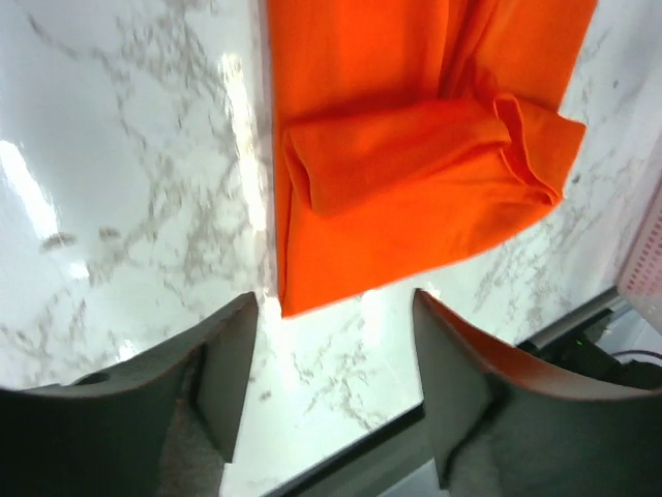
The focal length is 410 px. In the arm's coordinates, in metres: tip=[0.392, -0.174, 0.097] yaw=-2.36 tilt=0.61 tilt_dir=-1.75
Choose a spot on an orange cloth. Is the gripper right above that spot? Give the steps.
Orange cloth: pixel (424, 147)
Spot straight below the gripper: (249, 208)
Error right in the picture ≈ 0.077 m
Error up in the picture ≈ 0.034 m
Picture right, in the arm's axes = (cos(yaw), sin(yaw)) = (cos(-2.36), sin(-2.36)) = (-0.710, -0.704)
Picture up, in the arm's axes = (-sin(yaw), cos(yaw)) = (0.704, -0.710)
Move = error right × picture right + error up × picture up = 0.077 × (-0.710, -0.704) + 0.034 × (0.704, -0.710) = (-0.031, -0.078) m
Target = tip + move = (0.392, -0.174) + (-0.031, -0.078) = (0.361, -0.252) m
Distance to move = √((-0.031)² + (-0.078)²) = 0.084 m
Lined up (within 0.02 m)? 0.084 ≥ 0.02, so no
